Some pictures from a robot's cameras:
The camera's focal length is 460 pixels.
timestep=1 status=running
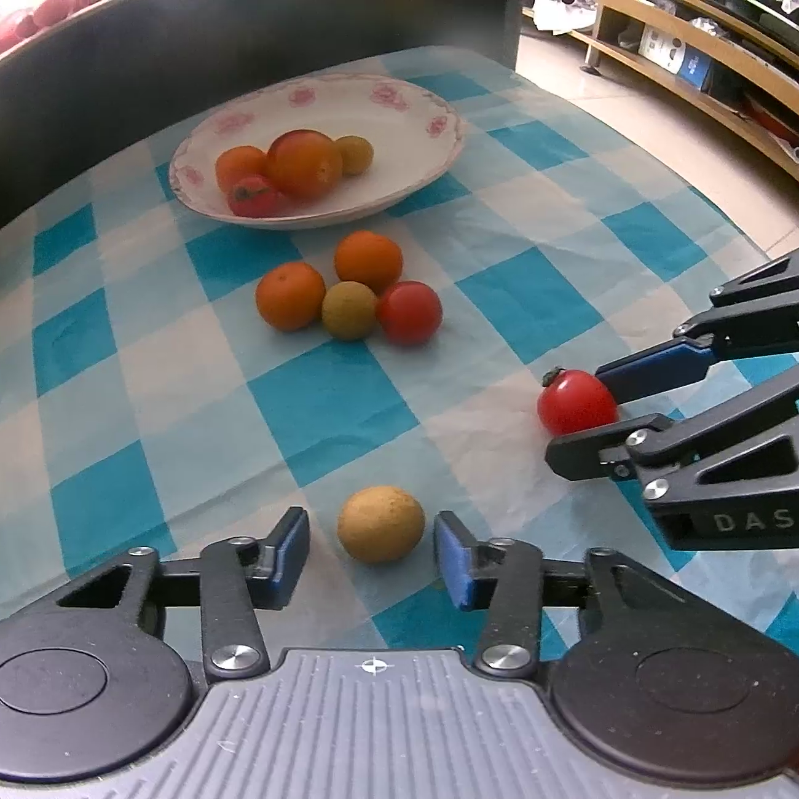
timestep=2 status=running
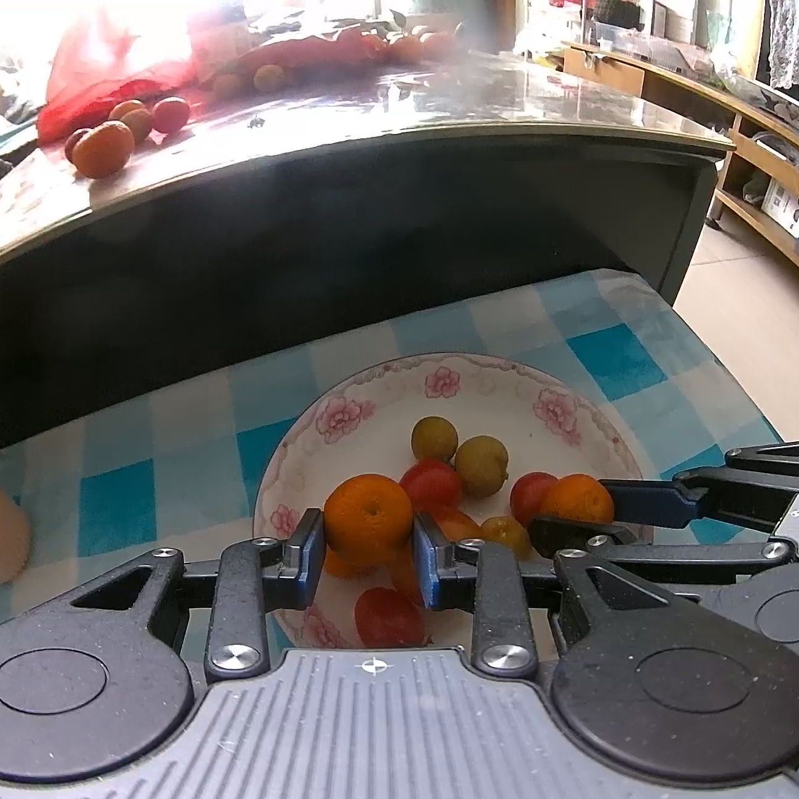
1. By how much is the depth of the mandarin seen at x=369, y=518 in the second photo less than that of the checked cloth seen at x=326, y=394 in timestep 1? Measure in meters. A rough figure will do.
0.05 meters
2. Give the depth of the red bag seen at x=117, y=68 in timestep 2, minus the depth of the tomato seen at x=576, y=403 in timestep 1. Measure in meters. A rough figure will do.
0.24 meters
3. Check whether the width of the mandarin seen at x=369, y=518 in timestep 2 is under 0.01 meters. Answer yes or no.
No
